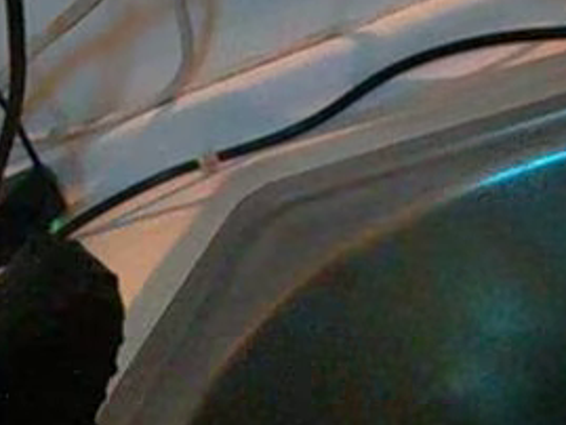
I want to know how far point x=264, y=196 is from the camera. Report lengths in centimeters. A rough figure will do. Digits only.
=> 38
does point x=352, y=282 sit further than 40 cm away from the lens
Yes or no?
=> no
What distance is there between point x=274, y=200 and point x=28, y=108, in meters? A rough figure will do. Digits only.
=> 0.19
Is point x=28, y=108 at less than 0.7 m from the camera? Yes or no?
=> yes
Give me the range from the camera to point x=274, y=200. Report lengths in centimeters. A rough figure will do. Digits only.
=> 37
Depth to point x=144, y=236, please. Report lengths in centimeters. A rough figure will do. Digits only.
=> 42
